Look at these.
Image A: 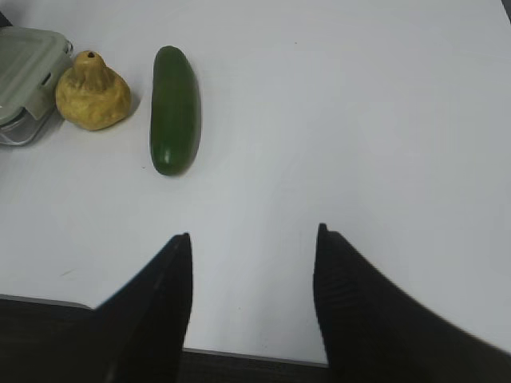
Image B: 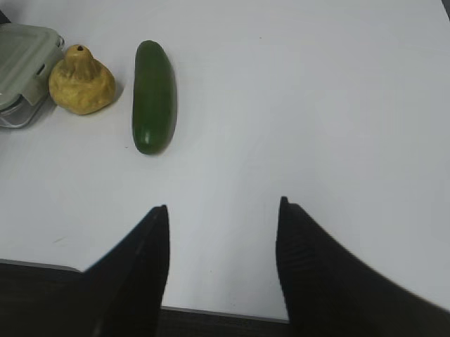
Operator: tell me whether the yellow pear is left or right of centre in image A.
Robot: left
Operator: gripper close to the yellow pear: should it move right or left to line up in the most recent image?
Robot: left
